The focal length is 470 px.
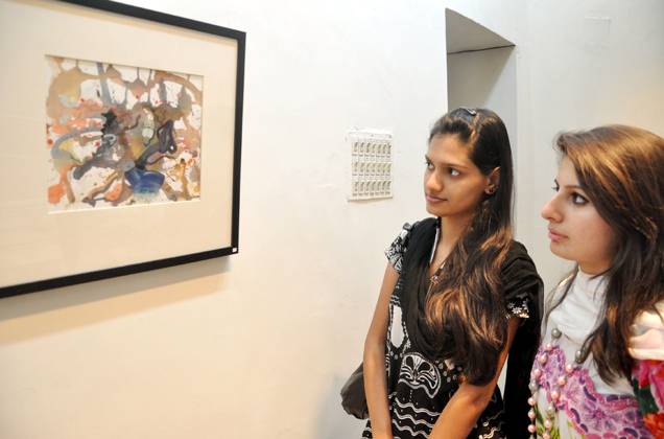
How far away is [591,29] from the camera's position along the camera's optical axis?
95.1 inches

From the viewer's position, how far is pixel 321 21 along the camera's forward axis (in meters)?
1.30

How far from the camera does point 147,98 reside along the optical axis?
0.88 metres

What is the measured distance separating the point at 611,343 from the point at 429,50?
1.34 metres

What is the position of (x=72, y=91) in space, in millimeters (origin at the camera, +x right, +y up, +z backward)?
(-425, 210, -777)

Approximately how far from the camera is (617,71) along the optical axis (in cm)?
237

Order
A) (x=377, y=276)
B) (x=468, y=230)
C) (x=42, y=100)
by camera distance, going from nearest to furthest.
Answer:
(x=42, y=100)
(x=468, y=230)
(x=377, y=276)

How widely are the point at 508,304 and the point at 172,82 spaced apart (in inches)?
32.0

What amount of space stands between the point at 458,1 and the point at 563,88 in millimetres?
924

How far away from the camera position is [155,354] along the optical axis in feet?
3.12

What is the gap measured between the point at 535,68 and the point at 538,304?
194 cm

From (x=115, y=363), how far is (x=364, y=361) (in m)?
0.58

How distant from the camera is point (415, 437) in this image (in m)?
1.06

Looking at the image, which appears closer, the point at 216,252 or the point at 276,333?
the point at 216,252

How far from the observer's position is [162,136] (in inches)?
35.8

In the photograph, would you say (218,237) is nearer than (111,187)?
No

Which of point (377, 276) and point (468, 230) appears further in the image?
point (377, 276)

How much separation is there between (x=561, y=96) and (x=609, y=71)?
239mm

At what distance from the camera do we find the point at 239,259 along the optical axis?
43.9 inches

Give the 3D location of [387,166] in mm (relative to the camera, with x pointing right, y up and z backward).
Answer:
(184, 174, -1566)

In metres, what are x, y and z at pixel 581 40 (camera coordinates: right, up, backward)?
(1.28, 0.92, -2.44)

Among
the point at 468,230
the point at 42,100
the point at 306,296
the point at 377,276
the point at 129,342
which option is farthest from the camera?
the point at 377,276

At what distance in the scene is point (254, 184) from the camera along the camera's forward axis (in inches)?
44.8
